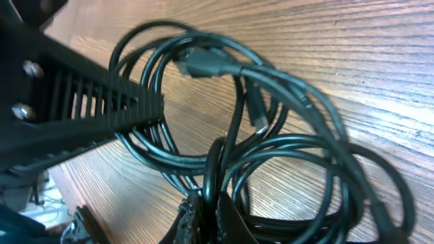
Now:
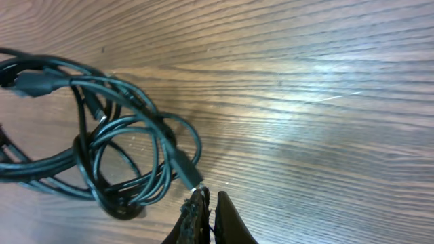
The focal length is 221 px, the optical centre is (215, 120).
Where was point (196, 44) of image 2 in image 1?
[324, 64]
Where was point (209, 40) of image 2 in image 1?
[341, 64]
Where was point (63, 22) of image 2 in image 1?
[189, 10]
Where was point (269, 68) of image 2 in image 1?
[409, 112]
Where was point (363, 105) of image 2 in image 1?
out of view
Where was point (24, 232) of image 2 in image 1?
[104, 177]
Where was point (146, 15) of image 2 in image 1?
[276, 22]
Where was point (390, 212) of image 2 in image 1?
out of view
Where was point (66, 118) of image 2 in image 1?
[167, 96]
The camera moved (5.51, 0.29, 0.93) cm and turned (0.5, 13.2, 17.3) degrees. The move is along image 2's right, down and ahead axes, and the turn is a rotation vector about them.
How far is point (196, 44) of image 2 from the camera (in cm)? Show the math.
Match in image 1: (324, 64)
Lens distortion: small
With the camera's turn undone = (324, 64) rotated by (-0.5, -13.2, -17.3) degrees = (248, 50)
Disparity in x = 248 − 196 = 52 px
Pixels from centre = 248 − 215 = 33 px
Depth = (focal length × move right − pixels from centre × move ahead) / disparity = (221 × 5.51 − 33 × 0.93) / 52 = (1217.71 − 30.69) / 52 = 1187.02 / 52 = 22.8 cm
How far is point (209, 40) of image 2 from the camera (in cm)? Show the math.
Match in image 1: (341, 64)
Lens distortion: small
With the camera's turn undone = (341, 64) rotated by (-0.5, -13.2, -17.3) degrees = (262, 46)
Disparity in x = 262 − 209 = 53 px
Pixels from centre = 262 − 215 = 47 px
Depth = (focal length × move right − pixels from centre × move ahead) / disparity = (221 × 5.51 − 47 × 0.93) / 53 = (1217.71 − 43.71) / 53 = 1174 / 53 = 22.2 cm
